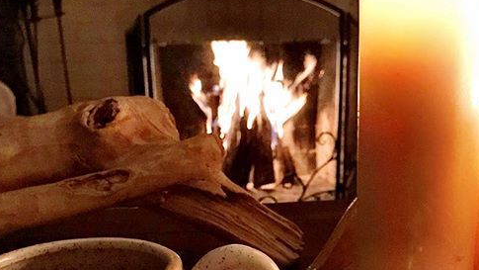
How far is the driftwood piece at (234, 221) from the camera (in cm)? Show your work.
Edges: (164, 191), (301, 253)
Real size: about 14.5 cm
Apparent size = sqrt((301 - 164)^2 + (253 - 191)^2) = 150 px
Focal length: about 710 px
Distance from the camera = focal length * real size / apparent size = 710 * 14.5 / 150 = 68.6 cm
